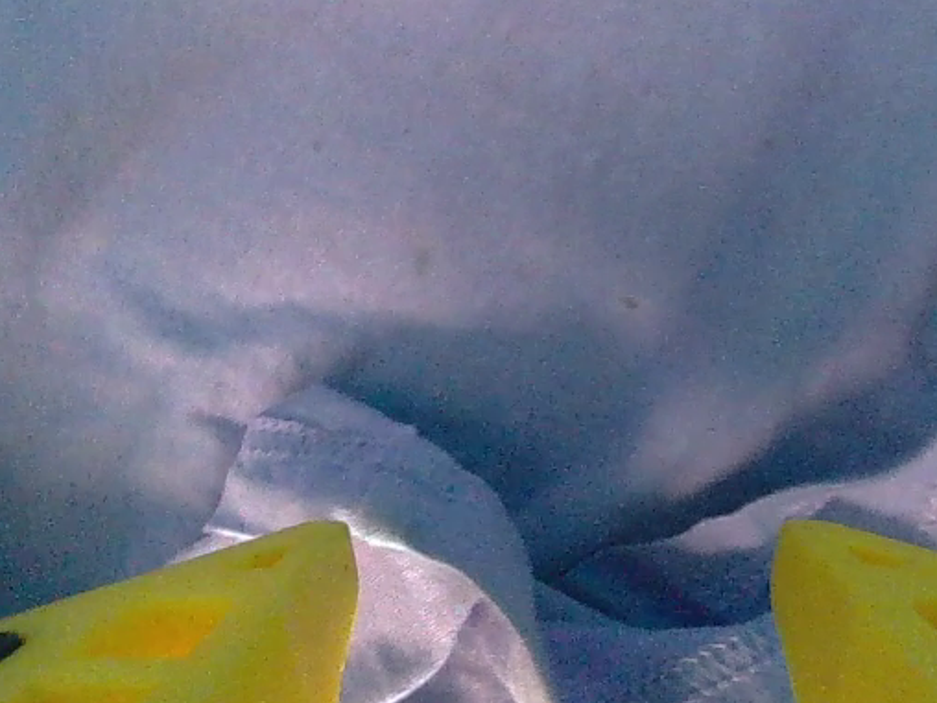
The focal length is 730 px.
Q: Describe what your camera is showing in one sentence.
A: Two yellow gripper fingers are at the bottom of a grainy close-up view of rumpled, pale bluish fabric with folds and some visible stitching.
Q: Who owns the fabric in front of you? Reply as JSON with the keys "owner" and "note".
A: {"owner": null, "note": "The photo can't show who owns the fabric."}
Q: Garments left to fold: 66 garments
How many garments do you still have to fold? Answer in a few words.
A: 66 garments
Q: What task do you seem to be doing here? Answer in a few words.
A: Handling or grasping cloth
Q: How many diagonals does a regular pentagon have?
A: A regular pentagon has five diagonals.
Q: From the wrist camera view, how far is the spot at <513, 574> from the fingertips? Roughly is fine.
A: Measured from the fingertips, the spot at <513, 574> is 3 cm away.
